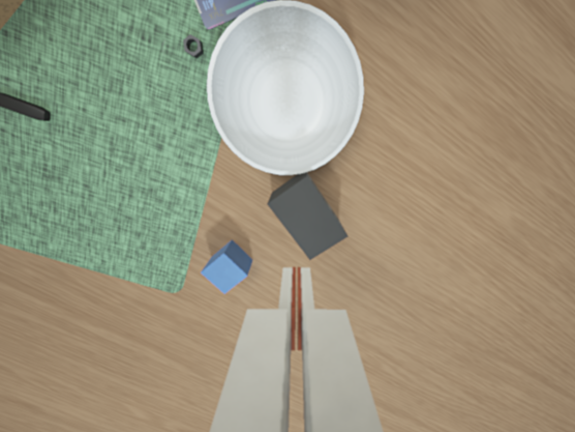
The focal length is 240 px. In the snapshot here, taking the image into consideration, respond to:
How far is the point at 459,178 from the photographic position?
222 mm

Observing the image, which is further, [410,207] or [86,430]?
[86,430]

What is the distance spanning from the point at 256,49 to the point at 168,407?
44.2 centimetres

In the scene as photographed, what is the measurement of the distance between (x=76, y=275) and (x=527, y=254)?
19.42 inches

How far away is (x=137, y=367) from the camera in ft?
1.016

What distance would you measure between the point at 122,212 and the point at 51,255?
0.320 feet

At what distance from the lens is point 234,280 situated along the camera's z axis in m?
0.228

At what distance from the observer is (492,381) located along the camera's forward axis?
30.3 cm

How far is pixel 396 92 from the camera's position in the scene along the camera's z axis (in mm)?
201

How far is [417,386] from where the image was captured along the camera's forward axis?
0.309 m

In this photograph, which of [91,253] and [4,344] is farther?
[4,344]

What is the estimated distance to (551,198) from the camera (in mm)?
225

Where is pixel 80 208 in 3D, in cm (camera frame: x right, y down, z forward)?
(-20.4, -0.7, 24.3)

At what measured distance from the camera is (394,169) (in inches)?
8.71

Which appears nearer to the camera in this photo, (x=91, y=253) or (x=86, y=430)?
(x=91, y=253)

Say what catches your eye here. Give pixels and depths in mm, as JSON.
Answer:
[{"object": "block", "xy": [306, 216], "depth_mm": 192}, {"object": "plug", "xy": [21, 106], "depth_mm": 208}, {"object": "bowl", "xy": [284, 87], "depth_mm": 199}, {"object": "nut", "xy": [187, 46], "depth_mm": 192}]

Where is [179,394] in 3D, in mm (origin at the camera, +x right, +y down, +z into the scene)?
(-143, 239, 323)

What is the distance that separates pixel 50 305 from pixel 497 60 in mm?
512
